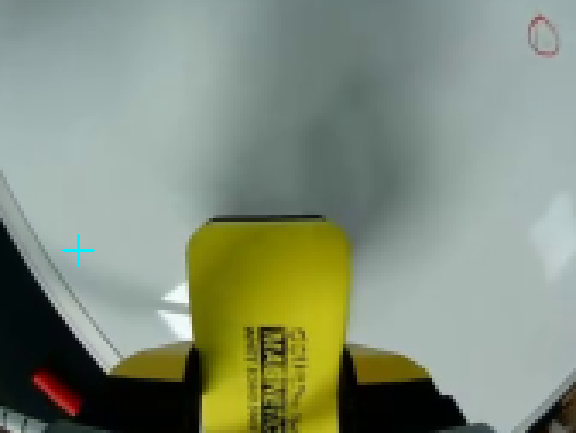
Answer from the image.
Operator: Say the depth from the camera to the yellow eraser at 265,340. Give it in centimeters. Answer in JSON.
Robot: {"estimate_cm": 9.2}
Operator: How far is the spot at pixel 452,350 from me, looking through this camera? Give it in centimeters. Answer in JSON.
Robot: {"estimate_cm": 18.6}
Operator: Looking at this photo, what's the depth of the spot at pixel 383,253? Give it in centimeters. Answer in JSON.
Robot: {"estimate_cm": 17.5}
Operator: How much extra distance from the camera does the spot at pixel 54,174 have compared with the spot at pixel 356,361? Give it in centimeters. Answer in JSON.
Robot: {"estimate_cm": 6.7}
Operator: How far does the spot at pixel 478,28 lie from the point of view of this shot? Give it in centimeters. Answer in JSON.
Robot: {"estimate_cm": 16.5}
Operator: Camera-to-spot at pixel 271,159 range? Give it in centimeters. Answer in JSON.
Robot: {"estimate_cm": 16.6}
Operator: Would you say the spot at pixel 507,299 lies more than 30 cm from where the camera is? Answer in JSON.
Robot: {"estimate": false}
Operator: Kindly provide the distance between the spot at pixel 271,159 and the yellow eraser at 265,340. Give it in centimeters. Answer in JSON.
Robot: {"estimate_cm": 9.6}
